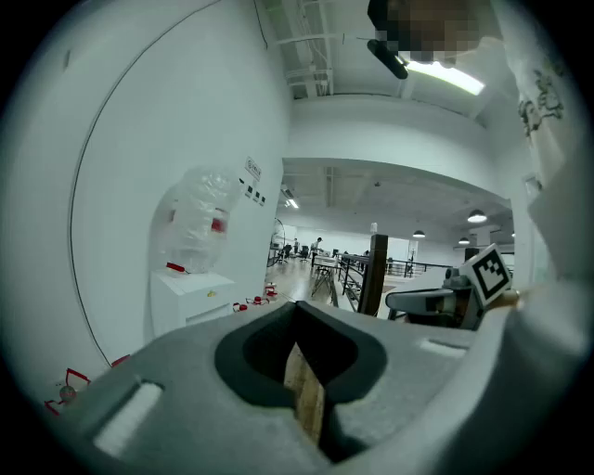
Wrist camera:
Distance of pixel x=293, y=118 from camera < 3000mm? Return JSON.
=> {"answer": true}
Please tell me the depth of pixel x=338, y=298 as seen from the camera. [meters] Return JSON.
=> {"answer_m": 2.707}
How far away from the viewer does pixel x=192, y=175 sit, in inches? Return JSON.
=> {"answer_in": 18.0}
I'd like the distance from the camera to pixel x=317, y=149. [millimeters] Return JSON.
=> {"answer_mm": 1603}
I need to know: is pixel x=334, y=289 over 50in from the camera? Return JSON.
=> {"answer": true}
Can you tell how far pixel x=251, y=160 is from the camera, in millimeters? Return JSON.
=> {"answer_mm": 1092}
